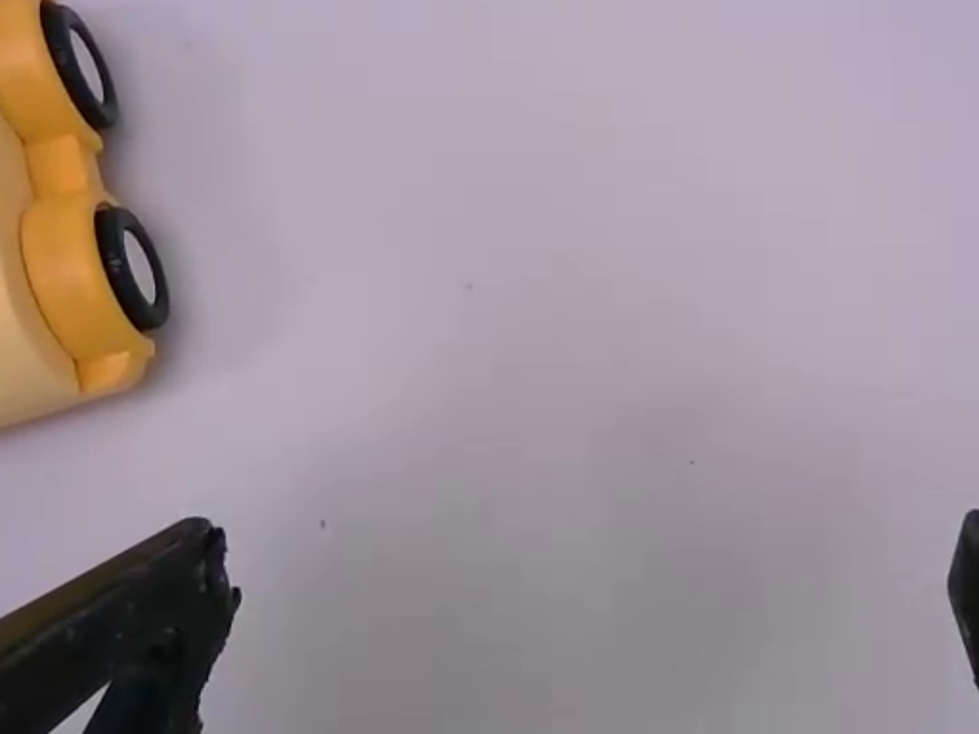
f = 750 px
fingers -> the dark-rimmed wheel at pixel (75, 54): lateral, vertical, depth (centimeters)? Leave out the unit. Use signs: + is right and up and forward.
-10.7, +4.9, +8.8

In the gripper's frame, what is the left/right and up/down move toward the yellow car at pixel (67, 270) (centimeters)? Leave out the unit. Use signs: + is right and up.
-9.4, +1.7

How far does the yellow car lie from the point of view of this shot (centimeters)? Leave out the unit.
13.4

